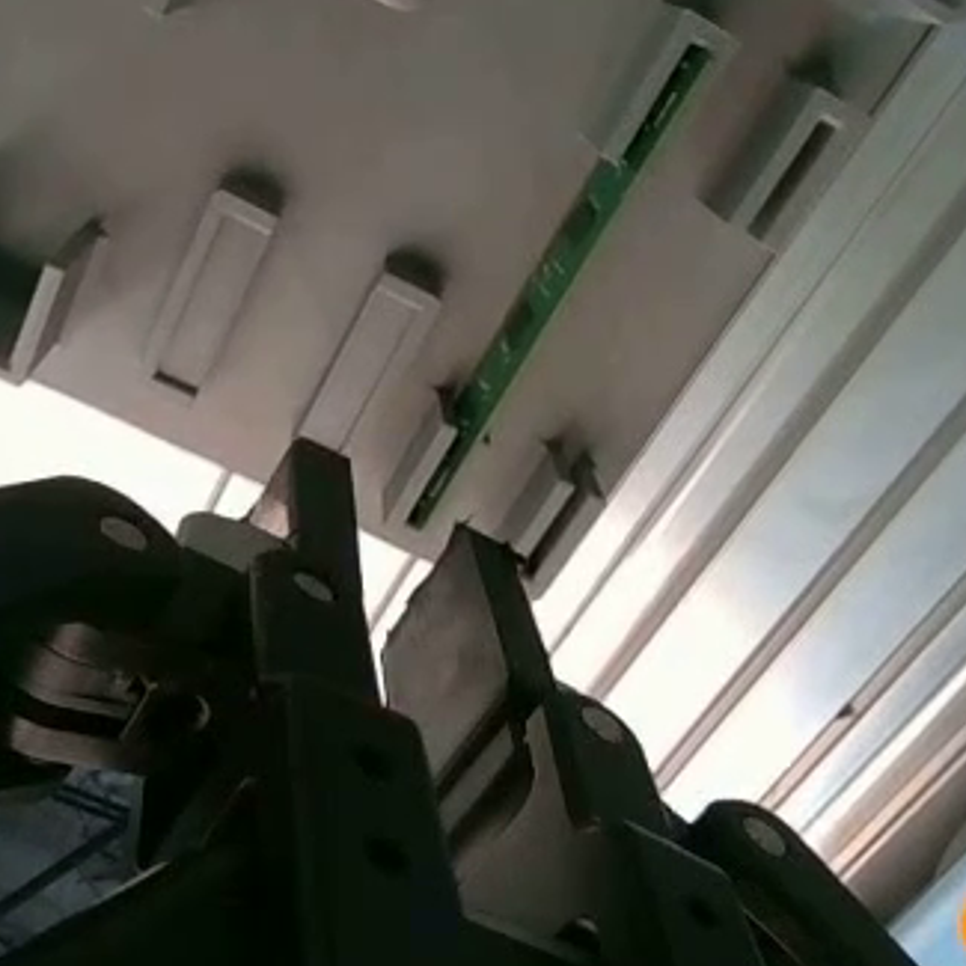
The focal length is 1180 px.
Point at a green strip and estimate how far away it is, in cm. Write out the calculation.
Location: (607, 185)
Endpoints: (410, 511), (696, 45)
Apparent size = √((696 - 410)² + (511 - 45)²) = 547 px
Real size ≈ 13.3 cm
Depth = focal length × real size / apparent size = 1180 × 13.3 / 547 = 28.7 cm
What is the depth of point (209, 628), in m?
0.115
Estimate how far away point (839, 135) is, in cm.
27.0
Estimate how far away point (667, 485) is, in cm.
34.9
